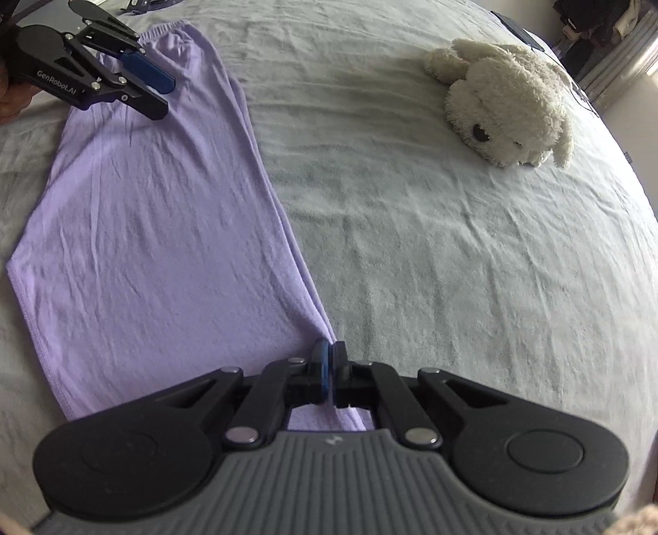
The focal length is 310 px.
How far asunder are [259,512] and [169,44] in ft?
1.157

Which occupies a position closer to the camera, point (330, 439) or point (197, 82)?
point (330, 439)

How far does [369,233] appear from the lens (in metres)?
0.209

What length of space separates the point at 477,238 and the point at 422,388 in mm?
194

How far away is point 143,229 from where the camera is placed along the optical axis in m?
0.162

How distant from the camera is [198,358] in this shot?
0.486ft

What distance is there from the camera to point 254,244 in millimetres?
179

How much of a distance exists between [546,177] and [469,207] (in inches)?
7.99

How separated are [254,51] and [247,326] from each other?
0.945 feet

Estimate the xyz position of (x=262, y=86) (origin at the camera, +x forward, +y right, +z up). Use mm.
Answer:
(236, -62, 170)

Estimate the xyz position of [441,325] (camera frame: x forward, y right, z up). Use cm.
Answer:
(20.0, 7.6, -3.6)

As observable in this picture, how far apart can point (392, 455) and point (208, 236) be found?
0.527ft

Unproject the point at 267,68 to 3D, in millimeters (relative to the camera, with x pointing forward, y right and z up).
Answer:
(251, -64, 205)

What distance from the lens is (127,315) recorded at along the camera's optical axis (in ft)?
0.471

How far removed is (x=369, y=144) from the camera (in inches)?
9.49

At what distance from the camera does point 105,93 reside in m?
0.131

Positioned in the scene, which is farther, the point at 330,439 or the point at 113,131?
the point at 113,131

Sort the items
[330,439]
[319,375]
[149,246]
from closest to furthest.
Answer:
1. [330,439]
2. [319,375]
3. [149,246]

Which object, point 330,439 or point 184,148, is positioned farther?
point 184,148

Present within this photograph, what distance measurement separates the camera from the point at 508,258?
242mm

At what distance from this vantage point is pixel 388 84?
0.288 m

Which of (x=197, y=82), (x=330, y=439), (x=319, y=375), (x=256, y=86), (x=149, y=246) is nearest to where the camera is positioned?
(x=330, y=439)

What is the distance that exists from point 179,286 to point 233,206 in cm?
6.0
